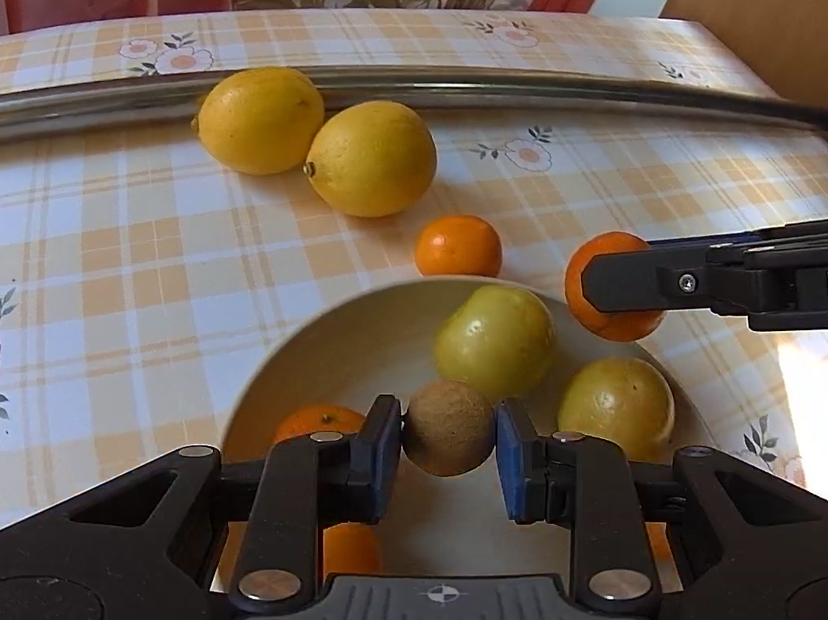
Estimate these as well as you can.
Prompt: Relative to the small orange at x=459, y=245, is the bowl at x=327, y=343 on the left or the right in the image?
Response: left

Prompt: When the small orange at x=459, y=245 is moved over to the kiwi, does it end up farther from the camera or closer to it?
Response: closer

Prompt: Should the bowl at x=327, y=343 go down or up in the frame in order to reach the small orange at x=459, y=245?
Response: up

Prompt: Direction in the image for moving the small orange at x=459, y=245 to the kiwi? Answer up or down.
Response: down

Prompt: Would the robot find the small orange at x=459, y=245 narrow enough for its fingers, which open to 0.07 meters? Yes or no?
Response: yes

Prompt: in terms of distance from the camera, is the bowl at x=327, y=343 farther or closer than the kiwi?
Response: farther

